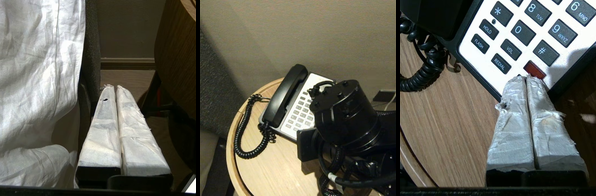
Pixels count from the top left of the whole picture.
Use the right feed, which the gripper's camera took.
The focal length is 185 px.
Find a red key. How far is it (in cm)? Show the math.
Pixel: (534, 69)
Opposite edges: (526, 63), (542, 78)
Apparent size = sqrt((542 - 526)**2 + (78 - 63)**2) = 22 px
Real size ~ 1.5 cm
Depth = focal length * real size / apparent size = 185 * 1.5 / 22 = 12.6 cm
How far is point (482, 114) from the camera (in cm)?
19.3
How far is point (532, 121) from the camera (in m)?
0.094
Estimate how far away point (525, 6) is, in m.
0.118
